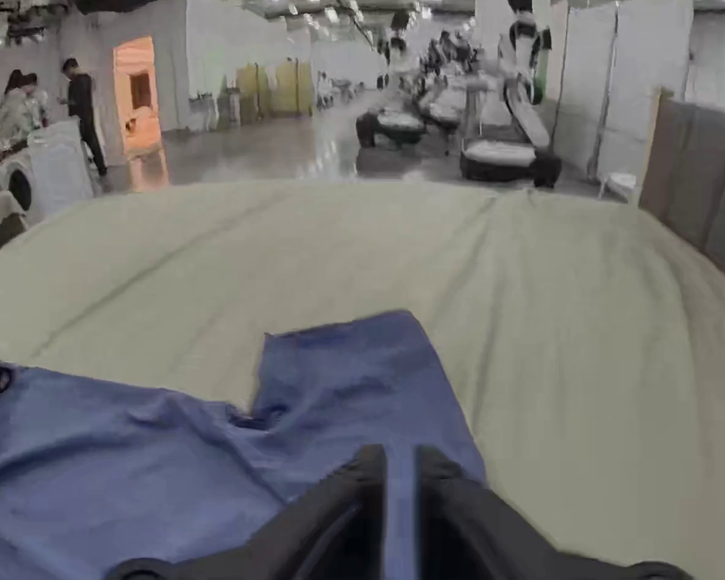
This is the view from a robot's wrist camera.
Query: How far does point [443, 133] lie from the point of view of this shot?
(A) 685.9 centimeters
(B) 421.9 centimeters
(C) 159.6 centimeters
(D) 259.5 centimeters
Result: B
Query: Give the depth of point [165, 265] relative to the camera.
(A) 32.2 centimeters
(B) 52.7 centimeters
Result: B
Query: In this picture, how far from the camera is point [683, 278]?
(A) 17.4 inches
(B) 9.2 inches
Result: A
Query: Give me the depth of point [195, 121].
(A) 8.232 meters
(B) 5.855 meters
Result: B
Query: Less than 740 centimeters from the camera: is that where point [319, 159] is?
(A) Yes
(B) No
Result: A
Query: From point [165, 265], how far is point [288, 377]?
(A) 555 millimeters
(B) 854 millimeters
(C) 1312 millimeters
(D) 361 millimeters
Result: D
